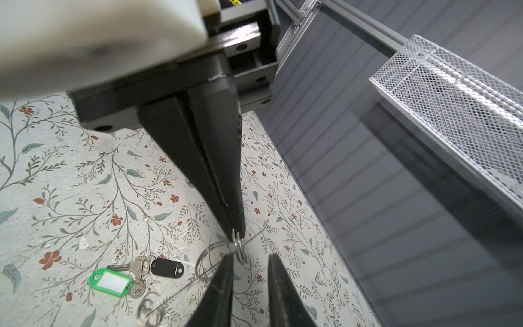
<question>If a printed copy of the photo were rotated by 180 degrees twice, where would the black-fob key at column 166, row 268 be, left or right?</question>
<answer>left</answer>
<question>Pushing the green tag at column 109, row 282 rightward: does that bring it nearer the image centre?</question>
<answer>yes</answer>
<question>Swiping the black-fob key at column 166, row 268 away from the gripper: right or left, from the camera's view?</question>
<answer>left</answer>
